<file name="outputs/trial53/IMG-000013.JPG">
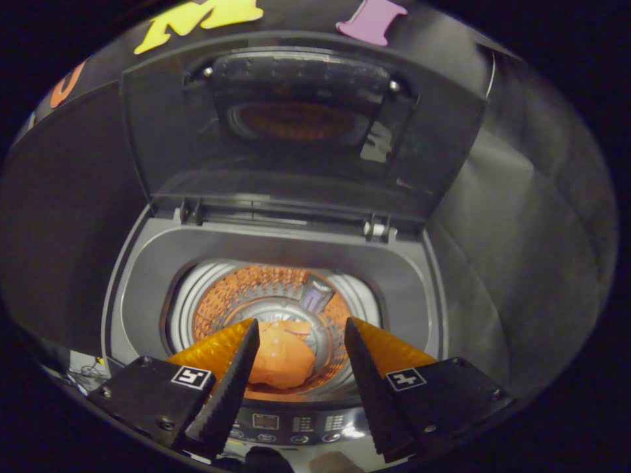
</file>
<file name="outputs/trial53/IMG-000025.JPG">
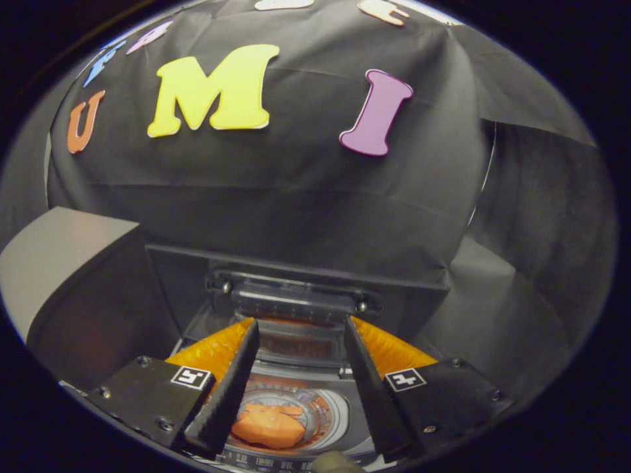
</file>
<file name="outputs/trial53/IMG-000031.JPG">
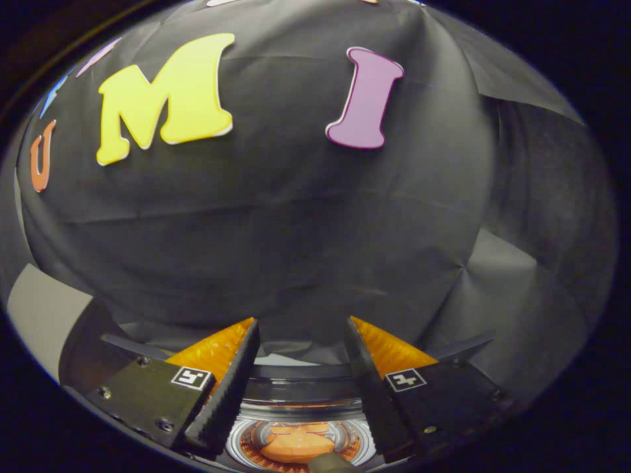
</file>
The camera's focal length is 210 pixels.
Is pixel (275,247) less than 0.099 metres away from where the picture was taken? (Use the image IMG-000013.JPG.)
No
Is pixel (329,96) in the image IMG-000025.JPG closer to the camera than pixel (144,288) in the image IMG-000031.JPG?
Yes
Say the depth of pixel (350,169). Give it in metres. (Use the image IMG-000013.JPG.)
0.196
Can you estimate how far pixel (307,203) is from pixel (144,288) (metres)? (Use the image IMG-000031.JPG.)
0.621
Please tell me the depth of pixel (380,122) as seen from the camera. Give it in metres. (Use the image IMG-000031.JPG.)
0.353
